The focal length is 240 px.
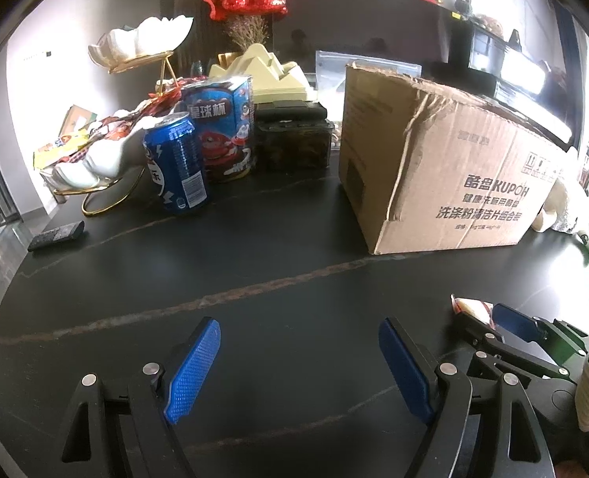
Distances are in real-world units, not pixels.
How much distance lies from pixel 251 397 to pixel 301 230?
162 mm

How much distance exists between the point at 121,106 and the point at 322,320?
9.855ft

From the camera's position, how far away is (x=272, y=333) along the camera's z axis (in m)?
0.164

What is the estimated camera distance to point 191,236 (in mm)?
242

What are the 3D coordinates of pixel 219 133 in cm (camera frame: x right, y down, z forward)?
(-9.2, -13.2, 27.0)

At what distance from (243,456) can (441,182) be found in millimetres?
232

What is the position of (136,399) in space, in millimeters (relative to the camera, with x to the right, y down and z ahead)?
(-50, 48, 50)

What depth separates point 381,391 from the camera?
128 millimetres

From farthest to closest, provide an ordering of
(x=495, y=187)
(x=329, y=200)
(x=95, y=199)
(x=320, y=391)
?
(x=95, y=199) → (x=329, y=200) → (x=495, y=187) → (x=320, y=391)

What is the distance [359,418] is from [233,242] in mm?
188

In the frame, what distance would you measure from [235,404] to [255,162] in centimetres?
30.1

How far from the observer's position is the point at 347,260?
21.4 cm

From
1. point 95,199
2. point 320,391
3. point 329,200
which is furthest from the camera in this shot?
point 95,199

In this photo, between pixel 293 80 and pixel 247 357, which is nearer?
pixel 247 357

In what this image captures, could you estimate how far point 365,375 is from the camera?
13.8 centimetres

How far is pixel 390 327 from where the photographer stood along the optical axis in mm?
97

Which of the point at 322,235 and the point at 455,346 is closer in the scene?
the point at 455,346

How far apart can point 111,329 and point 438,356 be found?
27.1cm

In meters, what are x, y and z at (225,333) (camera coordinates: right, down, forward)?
(-0.051, 0.069, 0.163)

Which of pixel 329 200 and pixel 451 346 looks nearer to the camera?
pixel 451 346

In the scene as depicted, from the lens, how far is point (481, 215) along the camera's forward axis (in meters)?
0.181

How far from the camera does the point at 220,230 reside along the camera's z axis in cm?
24.7

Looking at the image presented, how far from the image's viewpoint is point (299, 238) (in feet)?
0.772
